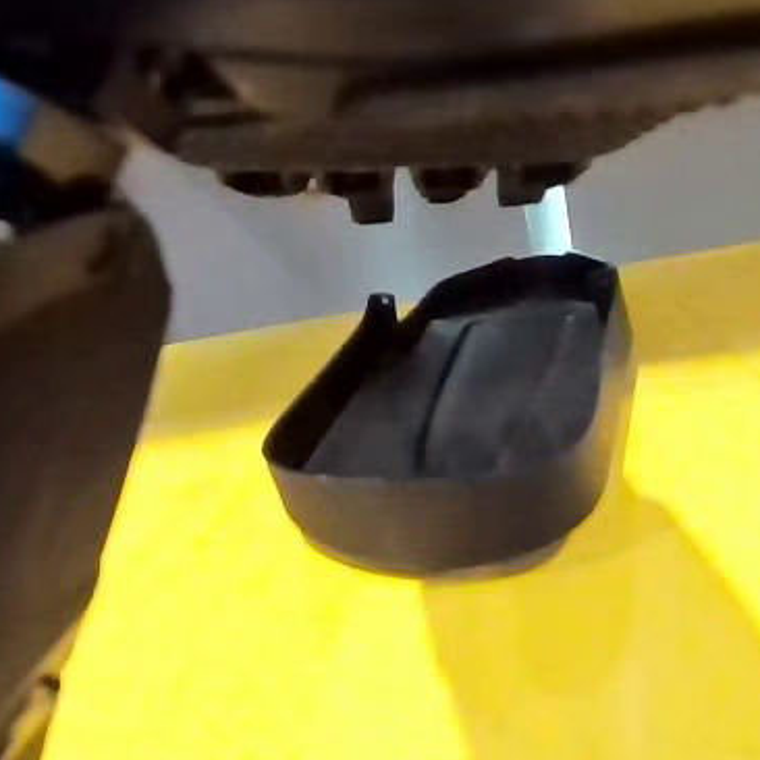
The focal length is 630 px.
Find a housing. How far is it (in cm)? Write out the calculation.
Position in the image: (459, 435)
Endpoints: (263, 448), (630, 399)
Apparent span = √((630 − 263)² + (448 − 399)²) = 370 px
True span ≈ 16.2 cm
Depth = focal length × true span ÷ apparent span = 630 × 16.2 ÷ 370 = 27.6 cm
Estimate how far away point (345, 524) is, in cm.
21.3
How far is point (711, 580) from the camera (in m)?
0.186
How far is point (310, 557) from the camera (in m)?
0.229
